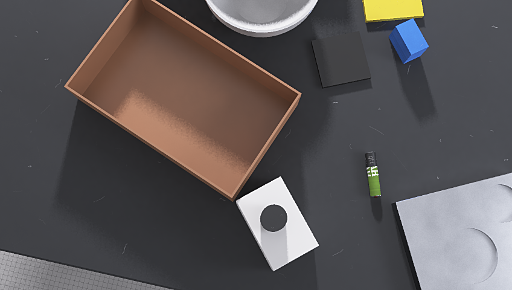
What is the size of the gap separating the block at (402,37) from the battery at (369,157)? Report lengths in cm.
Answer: 10 centimeters
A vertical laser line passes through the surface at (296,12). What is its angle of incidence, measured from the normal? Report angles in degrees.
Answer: 47°
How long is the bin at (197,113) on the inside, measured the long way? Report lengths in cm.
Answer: 19 centimeters
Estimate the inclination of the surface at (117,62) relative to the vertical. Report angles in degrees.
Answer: 90°
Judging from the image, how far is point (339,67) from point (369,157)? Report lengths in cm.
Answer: 10 centimeters
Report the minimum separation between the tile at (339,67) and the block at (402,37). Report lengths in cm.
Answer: 3 centimeters
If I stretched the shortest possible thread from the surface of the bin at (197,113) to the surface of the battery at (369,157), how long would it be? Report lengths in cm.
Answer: 8 centimeters
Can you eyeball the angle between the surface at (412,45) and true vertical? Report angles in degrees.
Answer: 90°
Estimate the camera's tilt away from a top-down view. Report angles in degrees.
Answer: 10°
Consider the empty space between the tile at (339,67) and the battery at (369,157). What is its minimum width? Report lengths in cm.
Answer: 8 centimeters
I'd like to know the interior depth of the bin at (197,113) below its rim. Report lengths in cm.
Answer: 4 centimeters
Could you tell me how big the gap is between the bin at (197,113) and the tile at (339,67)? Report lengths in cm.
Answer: 3 centimeters
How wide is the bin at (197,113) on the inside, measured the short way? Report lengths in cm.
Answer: 12 centimeters
